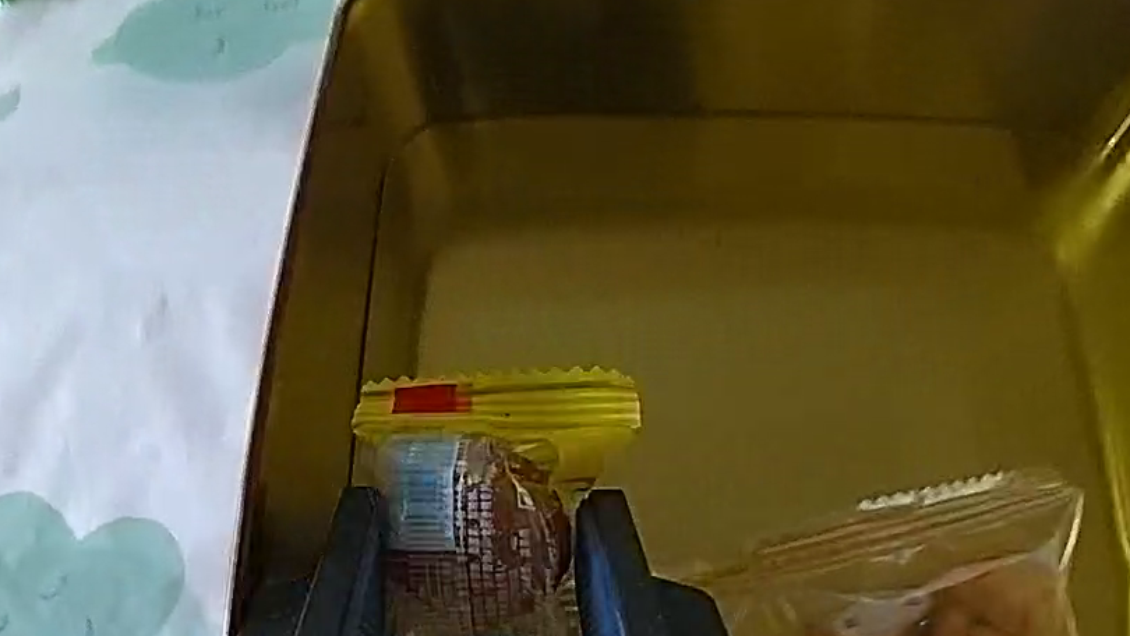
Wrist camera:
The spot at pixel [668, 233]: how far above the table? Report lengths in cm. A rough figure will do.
It's 0 cm up.
